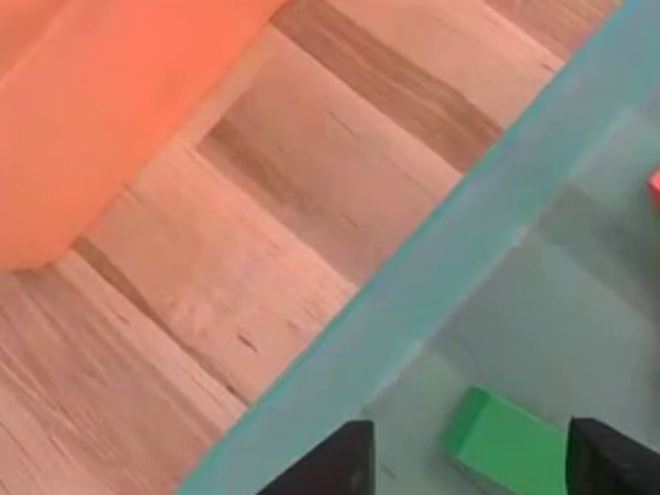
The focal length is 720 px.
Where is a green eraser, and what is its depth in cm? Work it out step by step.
Location: (498, 438)
Edge pixels: (502, 484), (540, 420)
Span in pixels = √((540 - 502)² + (484 - 420)²) = 74 px
Physical span ≈ 1.9 cm
Distance from the camera = focal length · physical span / span in pixels = 720 · 1.9 / 74 = 18.5 cm
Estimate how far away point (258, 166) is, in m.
0.212
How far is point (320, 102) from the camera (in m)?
0.212
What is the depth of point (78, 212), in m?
0.205
